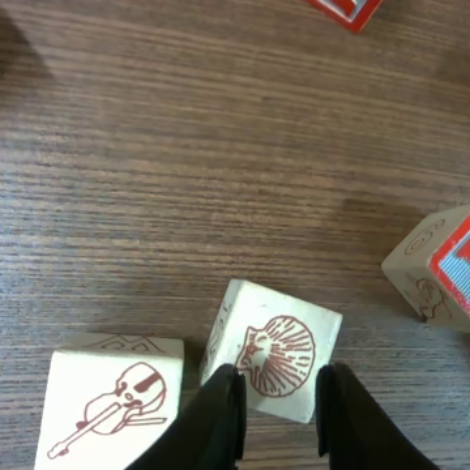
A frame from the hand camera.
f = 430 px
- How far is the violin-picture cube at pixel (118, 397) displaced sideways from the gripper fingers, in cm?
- Left by 4.1 cm.
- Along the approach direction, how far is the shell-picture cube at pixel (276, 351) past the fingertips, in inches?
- Approximately 0.6 in.
